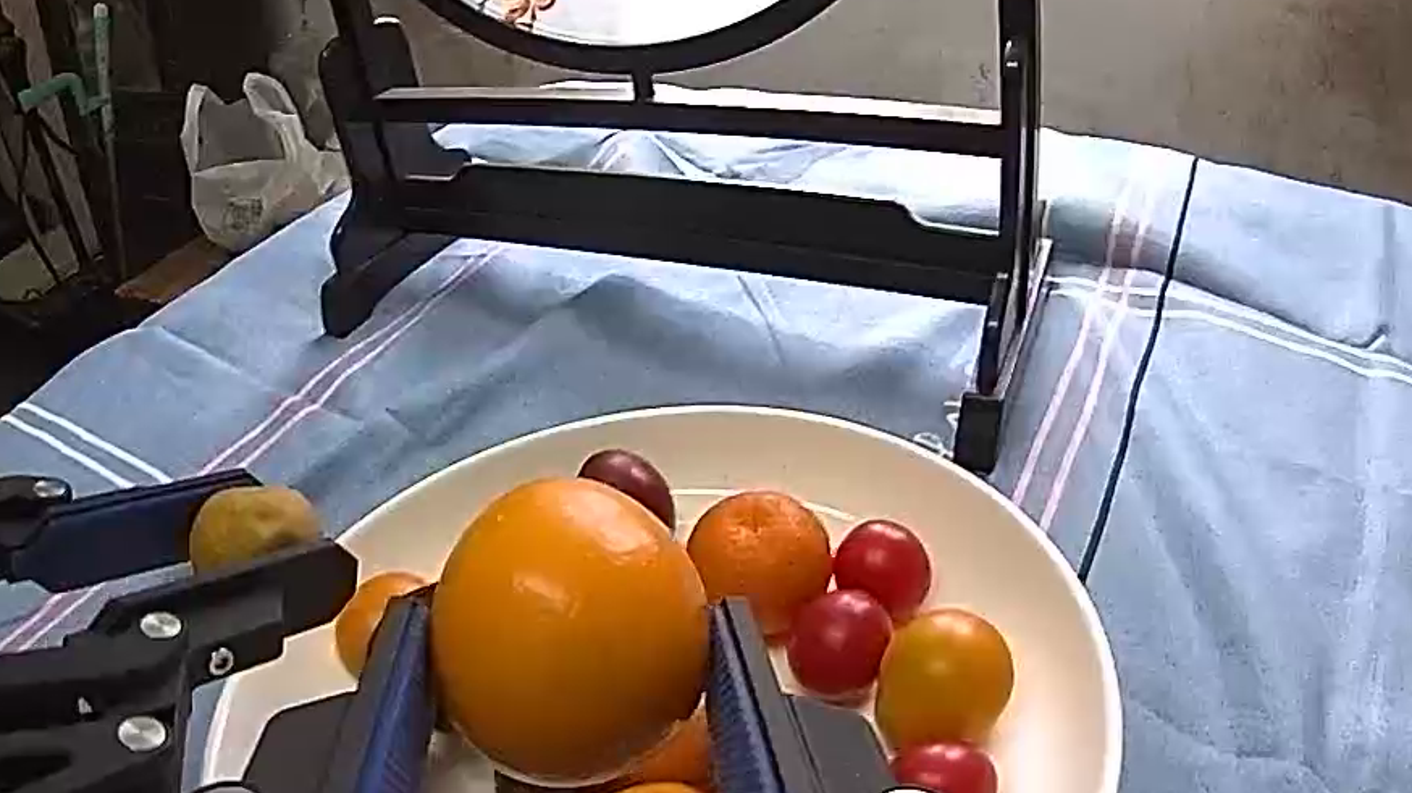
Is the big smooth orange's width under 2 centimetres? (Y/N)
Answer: N
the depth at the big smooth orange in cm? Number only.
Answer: 11.5
